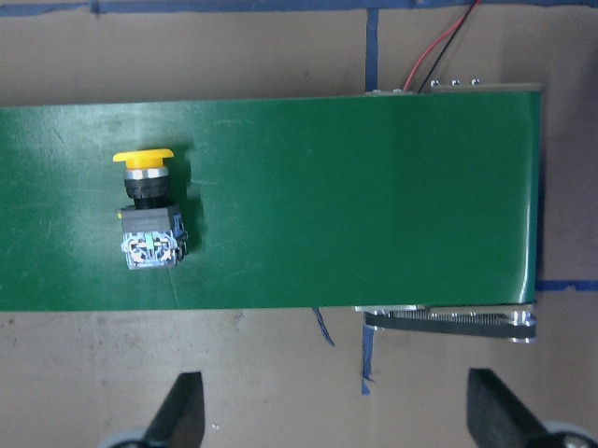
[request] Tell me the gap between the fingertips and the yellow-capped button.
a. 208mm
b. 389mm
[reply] a
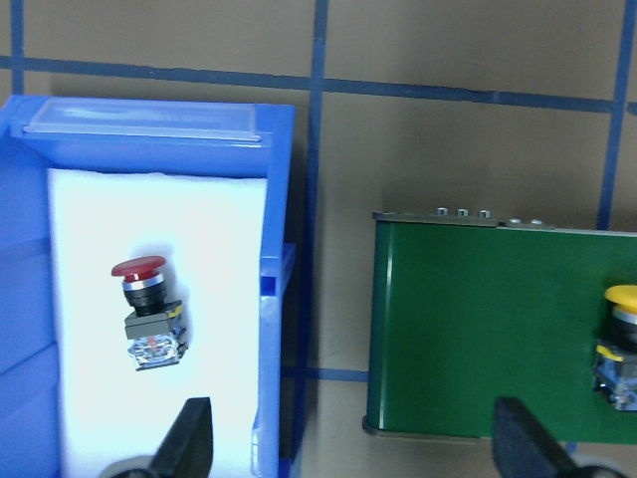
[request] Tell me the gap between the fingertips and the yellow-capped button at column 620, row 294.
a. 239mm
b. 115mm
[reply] a
